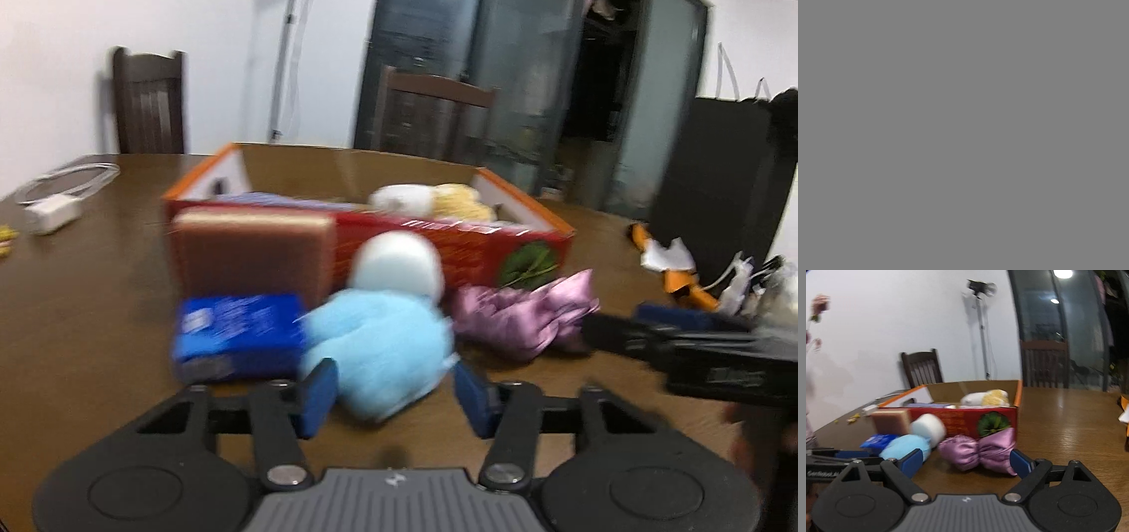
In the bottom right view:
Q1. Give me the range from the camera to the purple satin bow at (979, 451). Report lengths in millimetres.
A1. 206 mm

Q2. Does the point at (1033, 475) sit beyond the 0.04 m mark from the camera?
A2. Yes

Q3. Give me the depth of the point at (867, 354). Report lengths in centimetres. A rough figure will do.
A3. 73 cm

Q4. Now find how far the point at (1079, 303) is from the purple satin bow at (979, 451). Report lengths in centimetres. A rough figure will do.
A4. 220 cm

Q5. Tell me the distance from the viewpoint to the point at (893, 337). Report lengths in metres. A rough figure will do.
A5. 0.90 m

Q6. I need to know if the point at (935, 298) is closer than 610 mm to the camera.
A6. No

